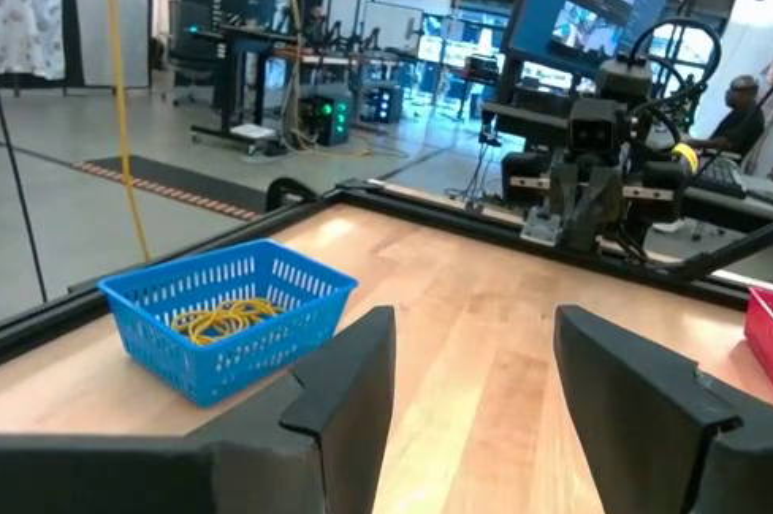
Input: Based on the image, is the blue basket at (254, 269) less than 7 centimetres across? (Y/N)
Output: N.
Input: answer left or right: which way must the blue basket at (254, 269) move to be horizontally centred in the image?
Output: Right.
